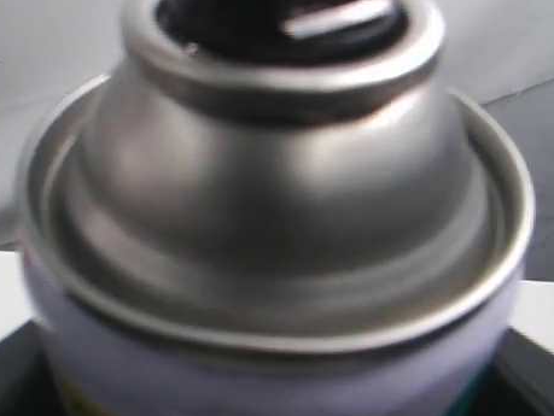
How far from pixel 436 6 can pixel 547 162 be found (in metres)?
0.269

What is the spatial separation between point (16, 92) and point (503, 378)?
708mm

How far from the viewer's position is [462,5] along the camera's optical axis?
2.208ft

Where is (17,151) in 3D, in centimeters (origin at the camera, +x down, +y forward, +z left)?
(-7.0, 72.5, 32.1)

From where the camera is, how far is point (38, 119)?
0.709 meters

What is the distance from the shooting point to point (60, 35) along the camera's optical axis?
654 mm

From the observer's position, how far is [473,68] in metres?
0.713

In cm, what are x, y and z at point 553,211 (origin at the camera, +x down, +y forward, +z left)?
(0.4, 83.6, -37.7)

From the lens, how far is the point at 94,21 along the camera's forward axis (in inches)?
25.54

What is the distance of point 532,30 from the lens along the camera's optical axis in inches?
27.39

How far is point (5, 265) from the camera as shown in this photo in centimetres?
51.3

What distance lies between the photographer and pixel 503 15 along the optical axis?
0.683 meters

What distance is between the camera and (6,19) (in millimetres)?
643

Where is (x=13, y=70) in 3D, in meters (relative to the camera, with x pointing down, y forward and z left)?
(-0.159, 0.672, 0.303)
